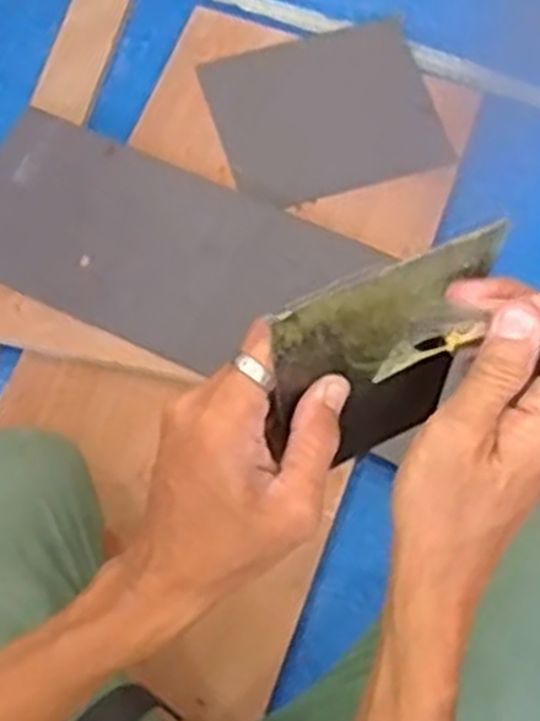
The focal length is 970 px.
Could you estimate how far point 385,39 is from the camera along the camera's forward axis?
114.8cm

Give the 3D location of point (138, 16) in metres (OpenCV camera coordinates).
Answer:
(-0.154, -0.394, 1.153)

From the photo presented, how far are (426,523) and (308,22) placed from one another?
890mm

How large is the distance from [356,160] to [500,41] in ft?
0.809

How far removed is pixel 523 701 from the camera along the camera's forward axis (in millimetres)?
565

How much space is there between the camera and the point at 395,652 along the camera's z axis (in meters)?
0.392

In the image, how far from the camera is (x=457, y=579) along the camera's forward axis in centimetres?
38.8

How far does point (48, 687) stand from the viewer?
399mm

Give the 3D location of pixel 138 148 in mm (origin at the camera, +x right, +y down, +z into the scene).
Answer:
(-142, -224, 1051)

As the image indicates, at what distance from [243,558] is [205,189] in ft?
2.260

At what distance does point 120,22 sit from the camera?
114.8 cm

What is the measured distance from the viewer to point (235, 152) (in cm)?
106.0

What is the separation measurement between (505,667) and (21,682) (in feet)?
1.009

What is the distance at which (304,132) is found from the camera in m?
1.078

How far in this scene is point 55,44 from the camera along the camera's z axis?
1.120 metres

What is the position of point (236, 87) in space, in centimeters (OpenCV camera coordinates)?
(-3.9, -29.8, 109.8)

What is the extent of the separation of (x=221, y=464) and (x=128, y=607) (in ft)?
0.250
